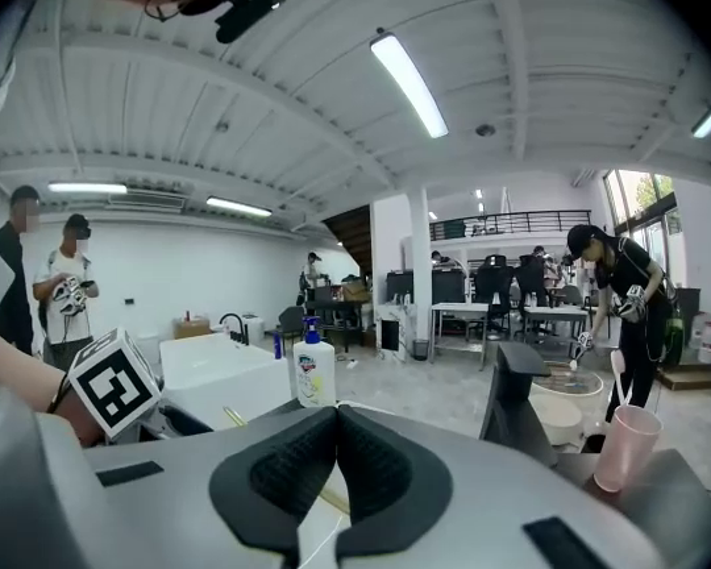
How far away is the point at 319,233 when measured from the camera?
5.853m

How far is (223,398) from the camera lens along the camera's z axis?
0.932 m

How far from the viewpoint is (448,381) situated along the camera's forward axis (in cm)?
217.5

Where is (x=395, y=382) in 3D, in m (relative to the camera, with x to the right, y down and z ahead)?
(0.508, 1.186, 2.237)

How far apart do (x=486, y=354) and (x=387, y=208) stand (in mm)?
3430

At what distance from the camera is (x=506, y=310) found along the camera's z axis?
2622 mm

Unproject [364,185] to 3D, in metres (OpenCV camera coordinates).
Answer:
(0.182, -1.905, 3.659)

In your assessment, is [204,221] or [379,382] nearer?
[379,382]

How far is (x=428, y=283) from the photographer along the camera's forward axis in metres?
3.097

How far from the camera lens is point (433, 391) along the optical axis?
196.3cm

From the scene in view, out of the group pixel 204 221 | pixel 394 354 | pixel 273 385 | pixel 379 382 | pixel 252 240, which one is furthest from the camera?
pixel 252 240

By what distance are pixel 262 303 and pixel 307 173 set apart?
10.884 ft

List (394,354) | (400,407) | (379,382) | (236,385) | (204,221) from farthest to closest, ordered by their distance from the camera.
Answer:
(204,221), (394,354), (379,382), (400,407), (236,385)

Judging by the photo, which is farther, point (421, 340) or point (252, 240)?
point (252, 240)

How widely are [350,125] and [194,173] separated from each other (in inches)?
91.60

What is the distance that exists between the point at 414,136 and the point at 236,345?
10.745 ft

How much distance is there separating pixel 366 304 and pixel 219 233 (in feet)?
12.248

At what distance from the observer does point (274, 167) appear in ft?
9.230

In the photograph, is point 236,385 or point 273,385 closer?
point 236,385

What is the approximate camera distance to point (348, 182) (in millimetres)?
3539

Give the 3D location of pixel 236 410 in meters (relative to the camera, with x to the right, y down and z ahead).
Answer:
(-0.756, 0.796, 0.985)

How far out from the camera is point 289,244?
216.34 inches

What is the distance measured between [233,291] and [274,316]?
131.6 centimetres
